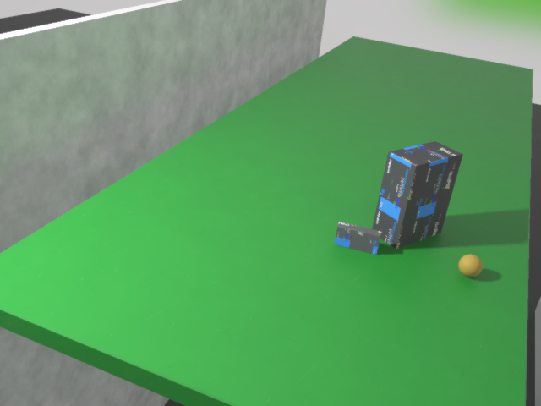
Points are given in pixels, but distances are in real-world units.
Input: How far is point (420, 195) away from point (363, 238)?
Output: 97 millimetres
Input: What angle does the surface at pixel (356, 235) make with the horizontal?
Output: 89 deg
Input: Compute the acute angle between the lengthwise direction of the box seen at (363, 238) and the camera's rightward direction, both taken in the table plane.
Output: 17 deg
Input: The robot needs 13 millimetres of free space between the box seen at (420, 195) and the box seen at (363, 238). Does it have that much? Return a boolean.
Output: True
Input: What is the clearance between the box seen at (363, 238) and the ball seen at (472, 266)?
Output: 108 millimetres
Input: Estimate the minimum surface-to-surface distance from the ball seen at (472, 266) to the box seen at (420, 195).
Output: 75 millimetres
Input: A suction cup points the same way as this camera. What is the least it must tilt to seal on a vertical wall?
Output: 28 deg
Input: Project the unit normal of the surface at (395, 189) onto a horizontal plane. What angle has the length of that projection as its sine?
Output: 90 deg
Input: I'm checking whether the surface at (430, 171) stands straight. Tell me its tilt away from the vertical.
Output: 0 deg
